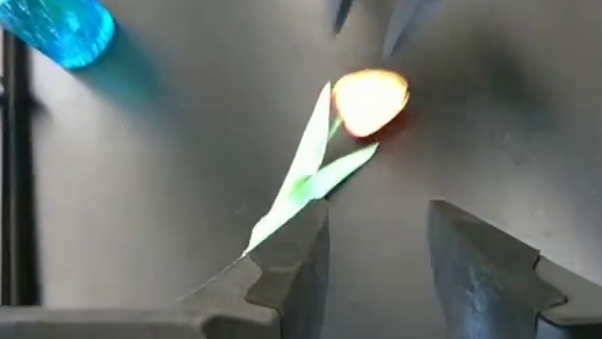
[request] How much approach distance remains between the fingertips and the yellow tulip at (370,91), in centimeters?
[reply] 14.7 cm.
